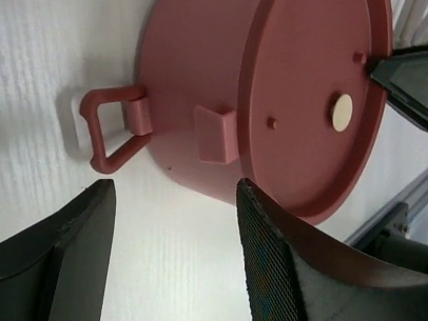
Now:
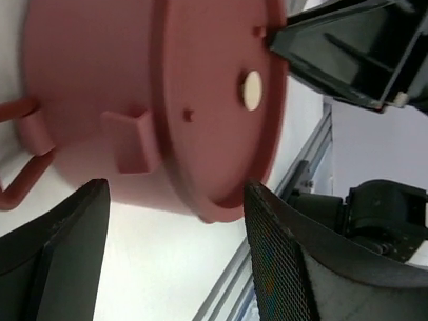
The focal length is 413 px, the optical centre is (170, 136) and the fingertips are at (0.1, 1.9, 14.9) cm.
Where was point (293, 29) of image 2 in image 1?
[398, 61]
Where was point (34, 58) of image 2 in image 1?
[148, 53]
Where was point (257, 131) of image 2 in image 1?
[342, 152]
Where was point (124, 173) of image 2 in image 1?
[204, 160]
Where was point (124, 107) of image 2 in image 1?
[215, 105]
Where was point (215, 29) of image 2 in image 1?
[312, 49]
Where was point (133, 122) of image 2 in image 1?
[219, 118]
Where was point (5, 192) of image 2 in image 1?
[107, 160]
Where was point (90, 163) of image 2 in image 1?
[178, 149]
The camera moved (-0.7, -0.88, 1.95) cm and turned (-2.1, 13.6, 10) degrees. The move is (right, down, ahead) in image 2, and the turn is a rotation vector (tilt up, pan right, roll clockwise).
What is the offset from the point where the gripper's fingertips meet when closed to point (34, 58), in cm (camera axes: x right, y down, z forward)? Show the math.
In image 1: (148, 53)
Lens distortion: small
Corrected for the turn = (148, 53) rotated by (2.1, -13.6, -10) degrees = (30, 47)
Shift in y = 47 - 58 = -11 px
Pixels from centre = 47 - 136 = -89 px
Depth = (focal length * move down - pixels from centre * move ahead) / shift = (413 * (-0.88) - (-89) * 1.95) / (-11) = (-363.44 - (-173.55)) / (-11) = -189.89 / (-11) = 17.3 cm
Right of the camera = (x - centre x) * depth / focal length = (34 - 170) * 17.3 / 413 = -5.7 cm
Down from the camera = (y - centre y) * depth / focal length = (58 - 136) * 17.3 / 413 = -3.3 cm
From the fingertips = (right, down, depth) - fingertips = (-5.7, -3.3, 17.3) - (0.1, 1.9, 14.9) = (-5.8, -5.2, 2.4) cm
Between the fingers? no
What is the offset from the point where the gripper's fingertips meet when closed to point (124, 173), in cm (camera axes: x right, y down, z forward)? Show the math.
In image 1: (204, 160)
Lens distortion: small
Corrected for the turn = (204, 160) rotated by (2.1, -13.6, -10) degrees = (108, 147)
Shift in y = 147 - 173 = -26 px
Pixels from centre = 147 - 136 = 11 px
Depth = (focal length * move down - pixels from centre * move ahead) / shift = (413 * (-0.88) - 11 * 1.95) / (-26) = (-363.44 - 21.45) / (-26) = -384.89 / (-26) = 14.8 cm
Right of the camera = (x - centre x) * depth / focal length = (124 - 170) * 14.8 / 413 = -1.6 cm
Down from the camera = (y - centre y) * depth / focal length = (173 - 136) * 14.8 / 413 = 1.3 cm
From the fingertips = (right, down, depth) - fingertips = (-1.6, 1.3, 14.8) - (0.1, 1.9, 14.9) = (-1.7, -0.6, -0.1) cm
Between the fingers? yes
